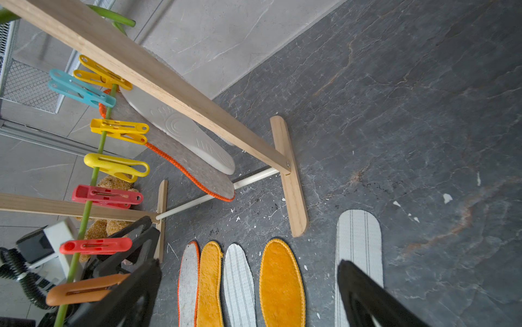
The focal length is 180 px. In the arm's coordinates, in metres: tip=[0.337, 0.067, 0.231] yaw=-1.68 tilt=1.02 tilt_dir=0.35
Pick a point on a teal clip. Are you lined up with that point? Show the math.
Teal clip: at (64, 83)
Where the gripper would land if lowered vertically: (342, 256)
Offset right in the picture: about -0.180 m
Offset up in the picture: about 0.152 m
Picture right, in the arm's axes = (cos(yaw), sin(yaw)) = (cos(-1.68), sin(-1.68)) = (-0.109, -0.994)
Picture up, in the arm's axes = (-sin(yaw), cos(yaw)) = (0.994, -0.109)
Move = offset right * picture right + offset up * picture up = -0.180 * (-0.109, -0.994) + 0.152 * (0.994, -0.109) = (0.171, 0.162) m
New position = tip + move = (0.337, 0.067) + (0.171, 0.162) = (0.508, 0.229) m
Distance to move = sqrt(0.171^2 + 0.162^2) = 0.236 m
Lined up (within 0.02 m)? 0.236 >= 0.02, so no
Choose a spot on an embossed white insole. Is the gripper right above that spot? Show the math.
Embossed white insole: at (164, 116)
Where the gripper would land if lowered vertically: (342, 256)
Offset right in the picture: about -0.182 m
Offset up in the picture: about 0.178 m
Picture right, in the arm's axes = (cos(yaw), sin(yaw)) = (cos(-1.68), sin(-1.68)) = (-0.109, -0.994)
Picture up, in the arm's axes = (-sin(yaw), cos(yaw)) = (0.994, -0.109)
Move = offset right * picture right + offset up * picture up = -0.182 * (-0.109, -0.994) + 0.178 * (0.994, -0.109) = (0.197, 0.162) m
New position = tip + move = (0.337, 0.067) + (0.197, 0.162) = (0.534, 0.229) m
Distance to move = sqrt(0.197^2 + 0.162^2) = 0.255 m
Lined up (within 0.02 m)? 0.255 >= 0.02, so no
